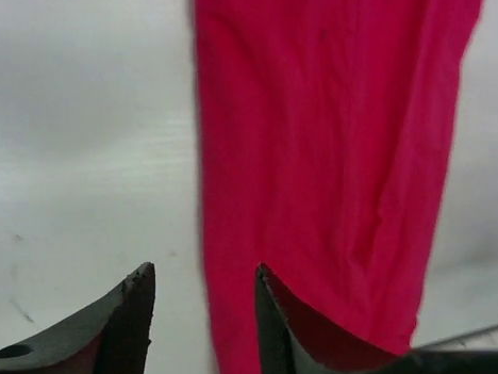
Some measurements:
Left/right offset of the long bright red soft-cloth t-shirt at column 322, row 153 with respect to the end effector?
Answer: 2.8 inches to the right.
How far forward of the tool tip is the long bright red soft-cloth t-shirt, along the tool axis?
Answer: Approximately 4.9 inches.
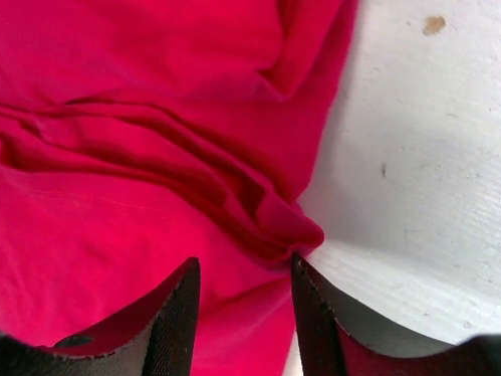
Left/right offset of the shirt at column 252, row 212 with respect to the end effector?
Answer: 0.1 inches to the right.
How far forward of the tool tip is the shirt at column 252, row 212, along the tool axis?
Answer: Approximately 0.5 inches.
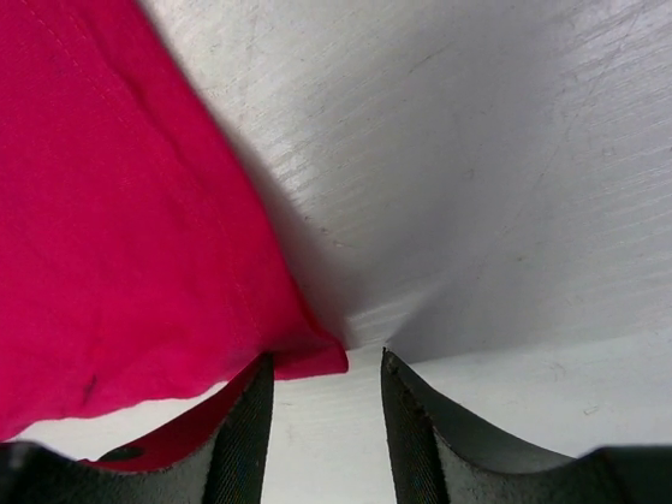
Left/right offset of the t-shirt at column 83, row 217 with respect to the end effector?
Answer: 2.7 inches to the left.
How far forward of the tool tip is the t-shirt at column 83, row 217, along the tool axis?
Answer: Approximately 0.8 inches.
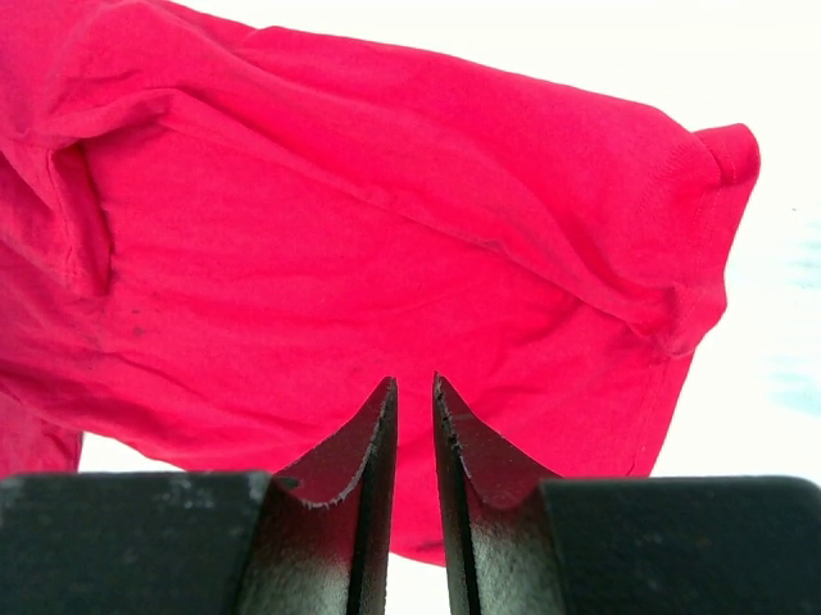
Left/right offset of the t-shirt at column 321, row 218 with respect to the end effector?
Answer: 2.4 inches to the left.
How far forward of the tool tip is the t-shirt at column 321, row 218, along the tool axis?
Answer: Approximately 6.6 inches.
